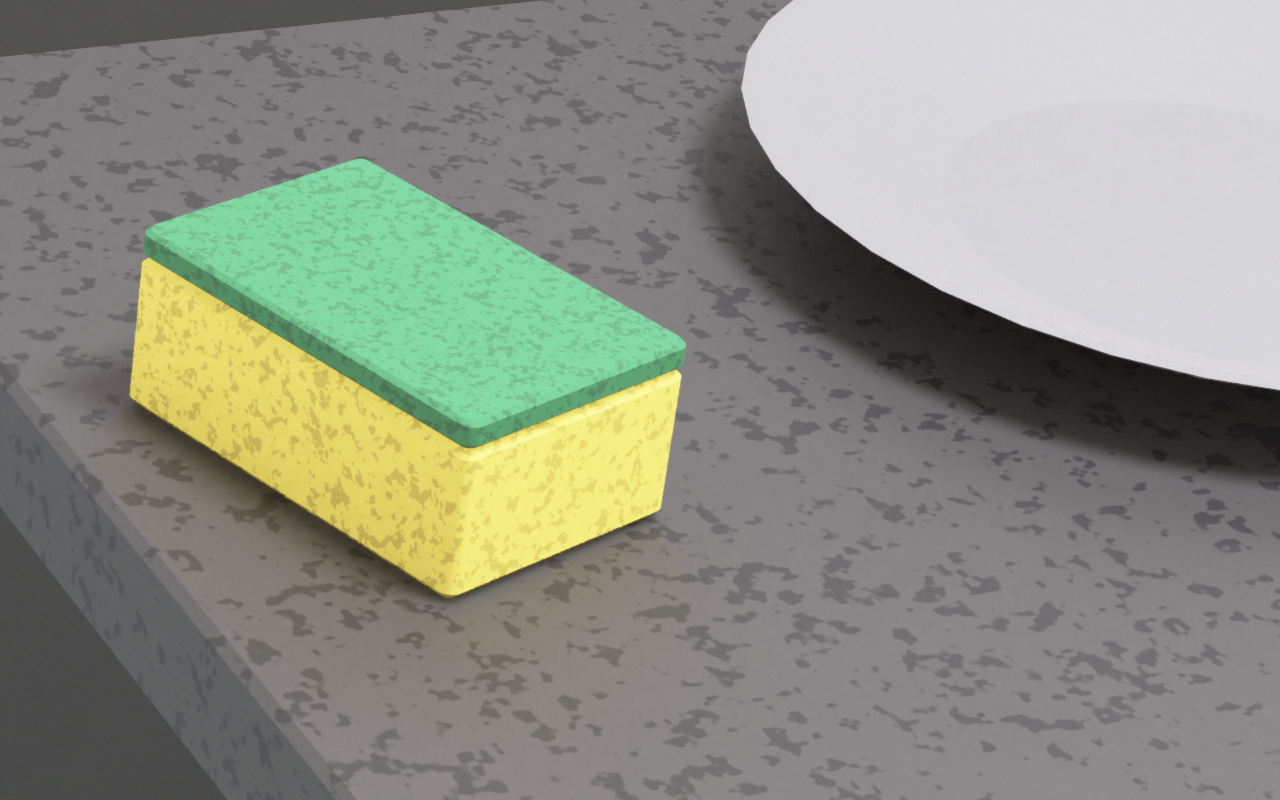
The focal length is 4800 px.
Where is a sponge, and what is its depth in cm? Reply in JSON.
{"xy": [405, 373], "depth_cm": 89.2}
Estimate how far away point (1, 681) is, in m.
1.530
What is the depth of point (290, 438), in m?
0.915
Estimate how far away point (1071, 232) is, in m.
1.063
